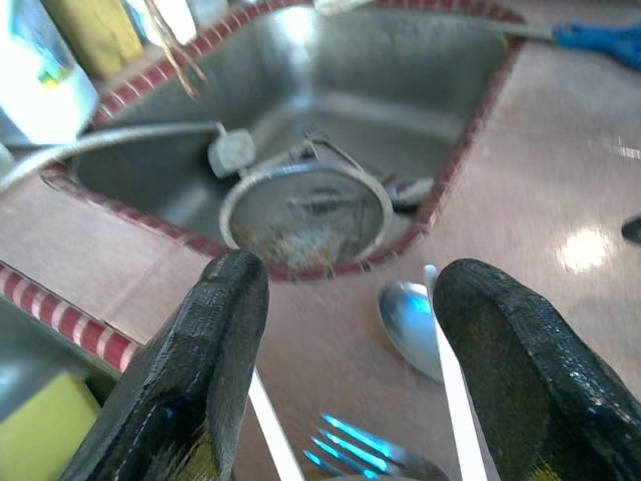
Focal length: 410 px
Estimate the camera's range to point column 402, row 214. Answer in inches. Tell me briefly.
The camera sees point column 402, row 214 at a depth of 18.3 in.
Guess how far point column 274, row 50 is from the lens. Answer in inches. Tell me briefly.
The distance from the camera to point column 274, row 50 is 22.0 in.
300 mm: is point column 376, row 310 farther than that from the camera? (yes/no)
No.
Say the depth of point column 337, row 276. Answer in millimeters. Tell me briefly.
The camera sees point column 337, row 276 at a depth of 232 mm.
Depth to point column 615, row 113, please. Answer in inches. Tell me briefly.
Measured from the camera, point column 615, row 113 is 11.8 in away.
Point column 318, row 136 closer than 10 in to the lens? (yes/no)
No.
